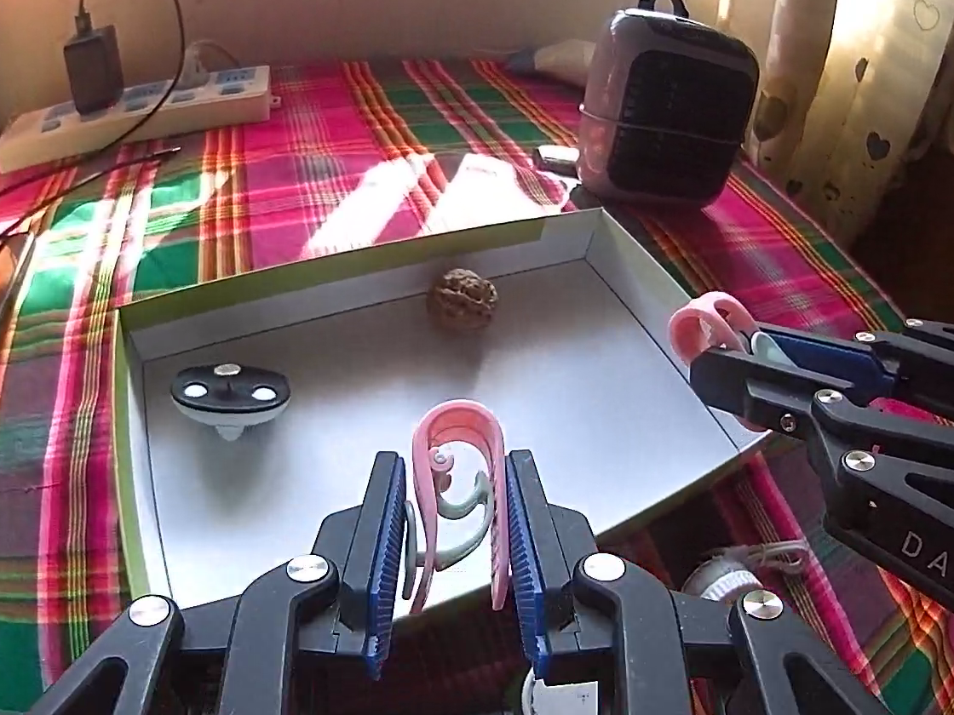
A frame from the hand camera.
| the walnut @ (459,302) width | 3.0 cm. |
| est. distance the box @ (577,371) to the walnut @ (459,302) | 6.3 cm. |
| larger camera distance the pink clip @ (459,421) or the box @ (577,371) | The box. |
